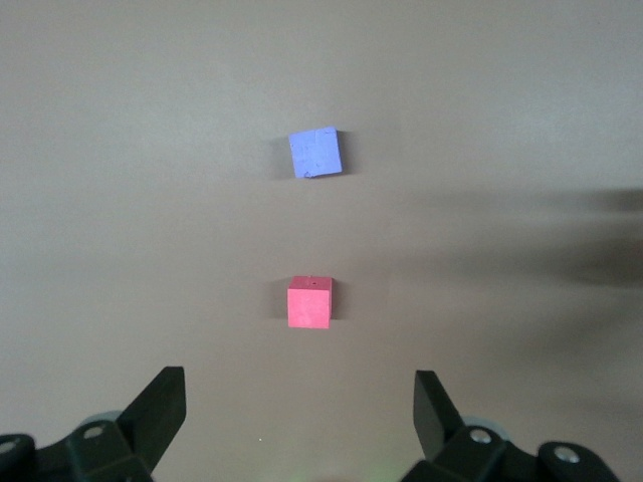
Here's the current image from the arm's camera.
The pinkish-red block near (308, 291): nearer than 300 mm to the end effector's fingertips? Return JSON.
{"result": false}

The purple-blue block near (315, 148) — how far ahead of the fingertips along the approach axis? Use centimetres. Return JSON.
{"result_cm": 36.0}

